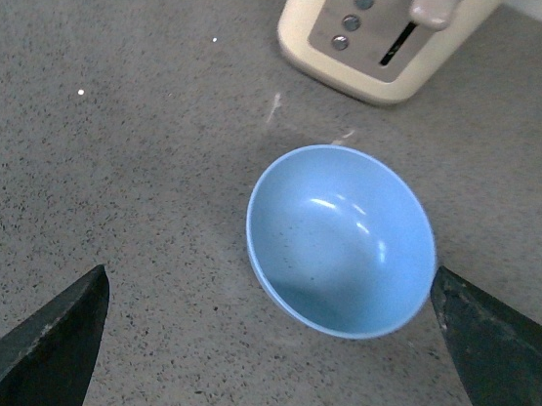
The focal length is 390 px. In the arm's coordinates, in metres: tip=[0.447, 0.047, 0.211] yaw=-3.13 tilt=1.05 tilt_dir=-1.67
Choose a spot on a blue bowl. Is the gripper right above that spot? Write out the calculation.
Blue bowl: at (341, 235)
Where the gripper would land: (188, 361)
Error right in the picture ≈ 0.111 m
Error up in the picture ≈ 0.094 m
Picture right, in the arm's axes = (cos(yaw), sin(yaw)) = (cos(-3.13), sin(-3.13)) = (-1.000, -0.012)
Picture up, in the arm's axes = (-sin(yaw), cos(yaw)) = (0.012, -1.000)
Move = error right × picture right + error up × picture up = 0.111 × (-1.000, -0.012) + 0.094 × (0.012, -1.000) = (-0.110, -0.095) m
New position = tip + move = (0.447, 0.047) + (-0.110, -0.095) = (0.337, -0.048) m
Length of the move = √((-0.110)² + (-0.095)²) = 0.145 m
Lined up (within 0.02 m)? 0.145 ≥ 0.02, so no
